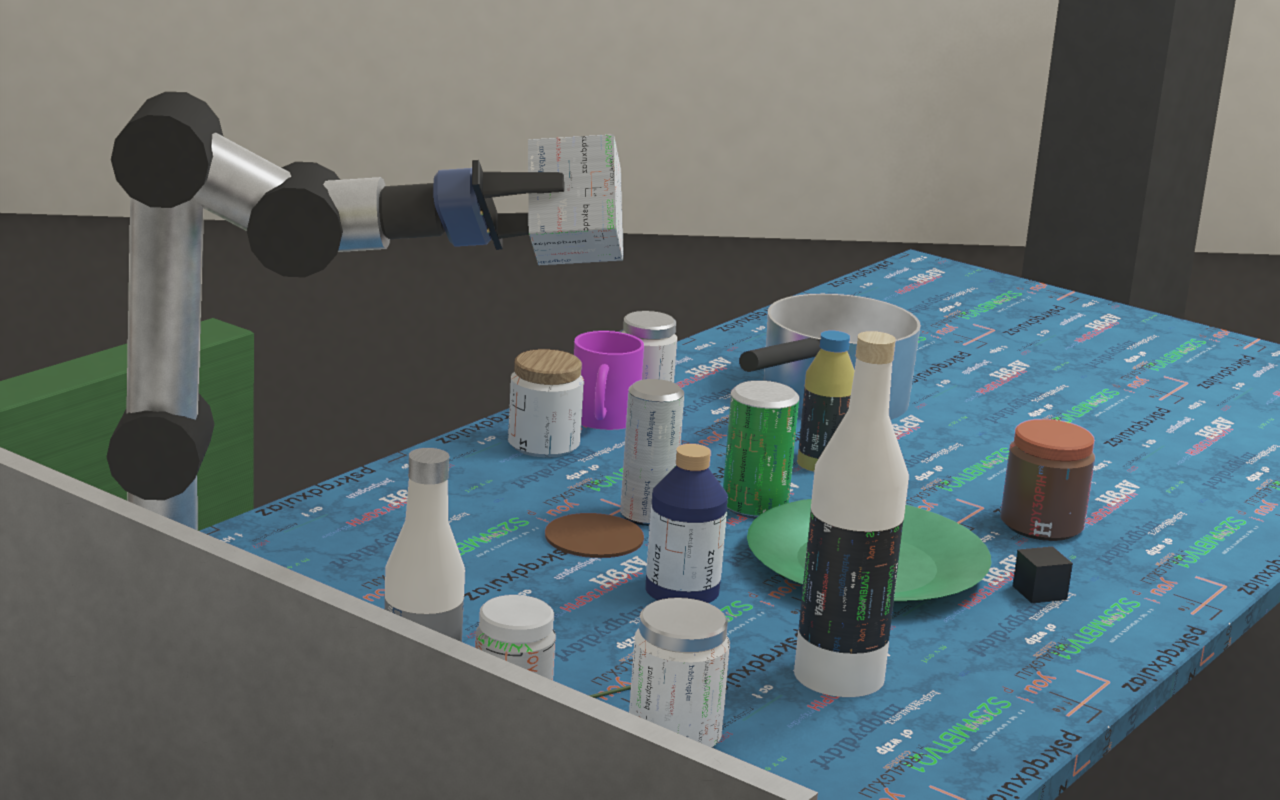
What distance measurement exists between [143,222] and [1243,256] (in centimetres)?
462.5

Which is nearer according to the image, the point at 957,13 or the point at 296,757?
the point at 296,757

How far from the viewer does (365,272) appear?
5253 mm

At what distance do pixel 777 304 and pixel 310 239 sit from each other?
0.814 metres

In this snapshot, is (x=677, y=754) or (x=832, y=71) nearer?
(x=677, y=754)

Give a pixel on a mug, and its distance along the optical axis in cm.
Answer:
[607,376], 229.3 cm

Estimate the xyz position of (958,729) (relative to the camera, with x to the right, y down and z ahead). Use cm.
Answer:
(25.7, 26.6, 175.4)

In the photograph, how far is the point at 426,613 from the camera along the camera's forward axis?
162.9cm

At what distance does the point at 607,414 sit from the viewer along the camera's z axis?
2.308 meters

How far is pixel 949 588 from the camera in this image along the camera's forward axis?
196.4cm

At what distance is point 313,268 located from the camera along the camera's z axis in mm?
1768

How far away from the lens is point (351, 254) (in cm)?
538.0

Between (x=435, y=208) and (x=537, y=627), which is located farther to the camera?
(x=435, y=208)

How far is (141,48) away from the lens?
5402 mm

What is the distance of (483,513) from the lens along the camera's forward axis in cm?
209.0

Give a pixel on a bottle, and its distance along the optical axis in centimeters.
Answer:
[825, 397], 221.2 centimeters

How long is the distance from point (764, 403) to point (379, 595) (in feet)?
1.382

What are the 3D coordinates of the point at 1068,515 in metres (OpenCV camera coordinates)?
(0.415, 0.112, 2.105)

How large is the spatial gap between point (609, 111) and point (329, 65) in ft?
2.362
